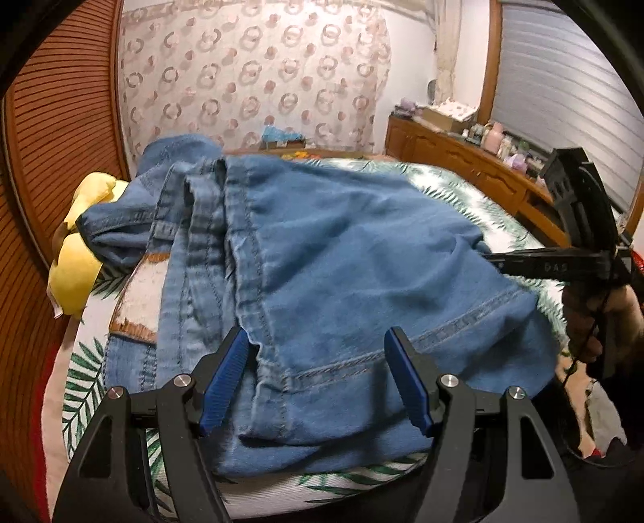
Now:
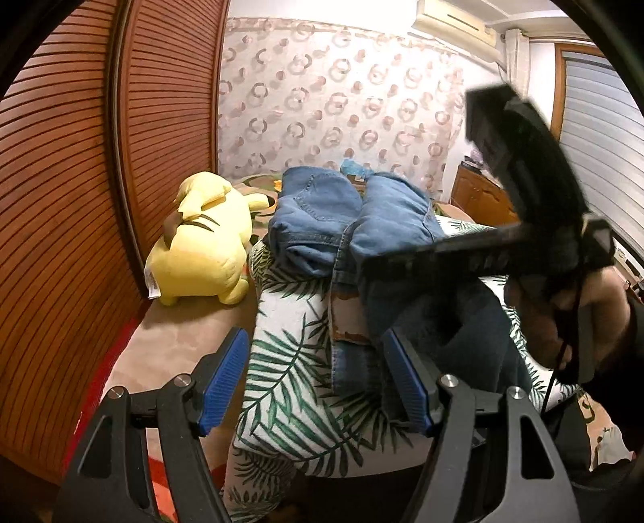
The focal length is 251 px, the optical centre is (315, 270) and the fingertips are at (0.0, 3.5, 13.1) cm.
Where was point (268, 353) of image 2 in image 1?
[79, 368]
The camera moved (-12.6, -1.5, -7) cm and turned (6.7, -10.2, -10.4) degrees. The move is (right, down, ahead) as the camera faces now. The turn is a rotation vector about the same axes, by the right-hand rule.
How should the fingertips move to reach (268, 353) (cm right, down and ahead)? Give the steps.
Match in image 1: (79, 368)
Lens distortion: too large to triangulate
Depth ≈ 20.3 cm
Right of the camera ≈ -4.0 cm
Down from the camera ≈ 7.0 cm
From the fingertips = (right, down, depth) - fingertips = (-4.0, 7.0, 20.3) - (0.0, 3.5, 13.1) = (-4.0, 3.5, 7.2) cm
Between the fingers? no
